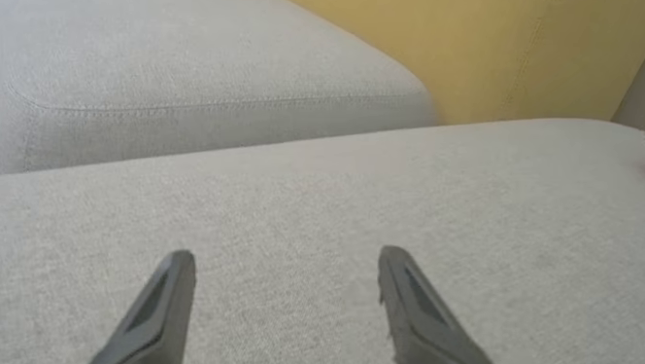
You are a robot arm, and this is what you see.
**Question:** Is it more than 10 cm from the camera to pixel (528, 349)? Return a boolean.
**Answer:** true

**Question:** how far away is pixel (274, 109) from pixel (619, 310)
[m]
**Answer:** 0.398 m

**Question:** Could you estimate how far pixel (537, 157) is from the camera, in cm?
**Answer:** 40.6 cm

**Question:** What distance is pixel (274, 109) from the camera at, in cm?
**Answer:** 54.6 cm

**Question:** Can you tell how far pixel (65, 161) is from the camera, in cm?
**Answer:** 43.5 cm

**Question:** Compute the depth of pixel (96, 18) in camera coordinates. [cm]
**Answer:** 58.7 cm

